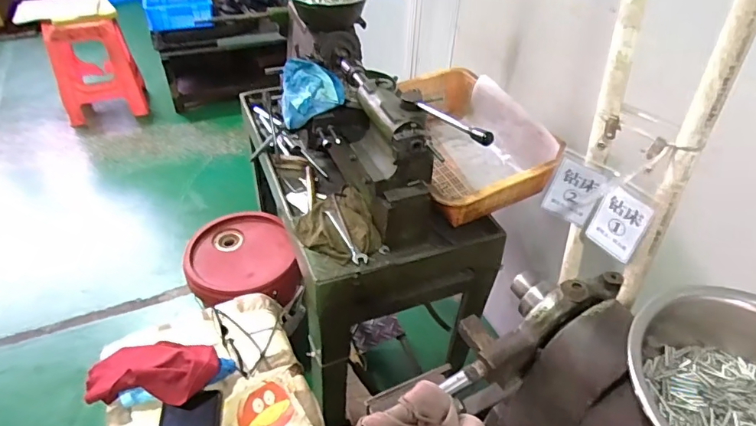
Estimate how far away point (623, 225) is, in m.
0.58
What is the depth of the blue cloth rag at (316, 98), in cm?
88.4
